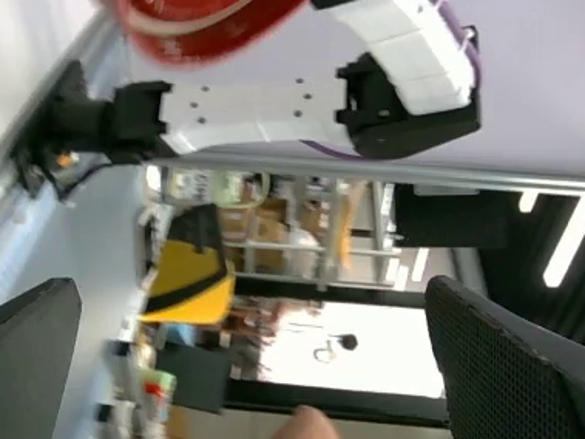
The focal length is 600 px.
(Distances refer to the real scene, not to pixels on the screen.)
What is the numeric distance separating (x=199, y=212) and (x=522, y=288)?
3.22 meters

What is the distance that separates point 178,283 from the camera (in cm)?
186.5

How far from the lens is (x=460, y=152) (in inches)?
40.77

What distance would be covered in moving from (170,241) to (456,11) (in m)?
1.26

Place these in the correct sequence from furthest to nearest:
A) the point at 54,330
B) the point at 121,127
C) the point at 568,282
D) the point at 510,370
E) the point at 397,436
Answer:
the point at 397,436, the point at 568,282, the point at 121,127, the point at 54,330, the point at 510,370

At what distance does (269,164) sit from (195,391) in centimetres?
313.5

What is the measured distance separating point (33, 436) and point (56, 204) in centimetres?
63.0

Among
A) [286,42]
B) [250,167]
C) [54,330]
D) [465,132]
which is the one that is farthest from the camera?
[250,167]

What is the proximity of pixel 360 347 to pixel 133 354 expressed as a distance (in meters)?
3.72

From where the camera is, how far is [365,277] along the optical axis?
514.3cm

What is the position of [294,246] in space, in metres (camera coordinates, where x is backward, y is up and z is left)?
(-4.879, -0.216, -0.004)

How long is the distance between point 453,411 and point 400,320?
15.501ft

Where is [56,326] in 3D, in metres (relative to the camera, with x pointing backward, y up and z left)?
(-0.131, -0.024, 0.053)

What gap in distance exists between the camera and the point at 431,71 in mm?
482

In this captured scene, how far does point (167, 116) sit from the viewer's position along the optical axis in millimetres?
635

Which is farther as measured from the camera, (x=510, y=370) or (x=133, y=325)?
(x=133, y=325)

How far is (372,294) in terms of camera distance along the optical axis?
191.86 inches

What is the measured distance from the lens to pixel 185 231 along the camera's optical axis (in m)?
1.73

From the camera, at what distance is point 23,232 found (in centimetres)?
61.9

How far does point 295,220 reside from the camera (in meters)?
4.88

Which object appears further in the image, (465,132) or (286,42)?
(286,42)

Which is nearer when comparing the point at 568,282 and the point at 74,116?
the point at 74,116

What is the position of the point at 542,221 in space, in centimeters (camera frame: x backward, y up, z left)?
(-399.3, -1.4, -159.3)
